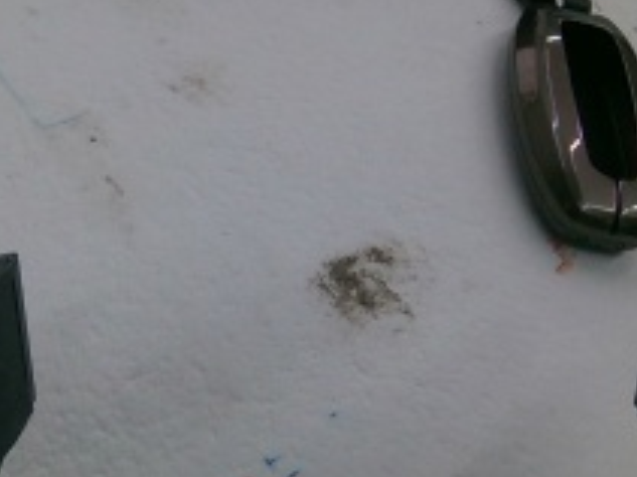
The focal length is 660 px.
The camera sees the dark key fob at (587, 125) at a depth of 7.3 inches.
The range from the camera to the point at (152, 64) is 7.2 inches.
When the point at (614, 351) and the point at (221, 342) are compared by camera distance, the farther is the point at (614, 351).
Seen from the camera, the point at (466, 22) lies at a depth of 8.9 inches.
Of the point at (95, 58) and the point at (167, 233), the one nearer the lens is the point at (167, 233).
